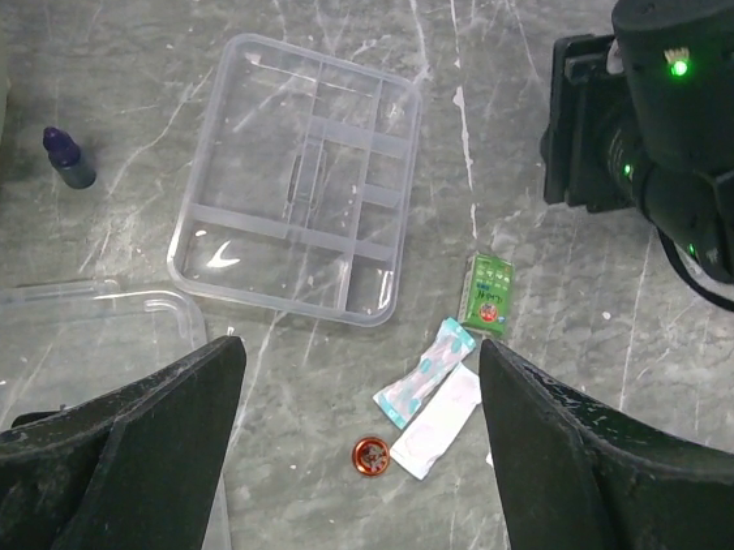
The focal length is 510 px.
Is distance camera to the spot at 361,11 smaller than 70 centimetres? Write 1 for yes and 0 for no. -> 1
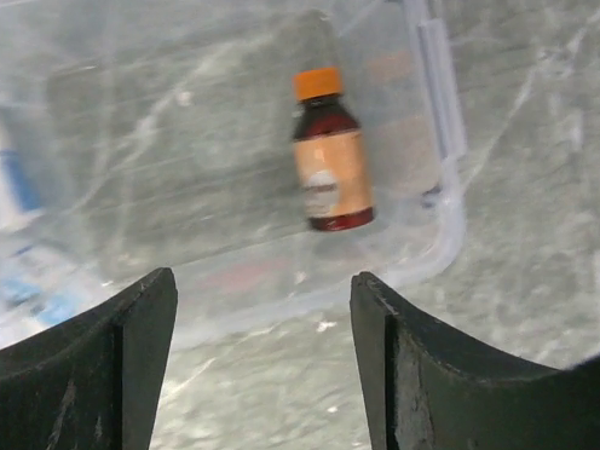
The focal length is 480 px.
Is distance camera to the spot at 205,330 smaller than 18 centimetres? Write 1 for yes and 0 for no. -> 0
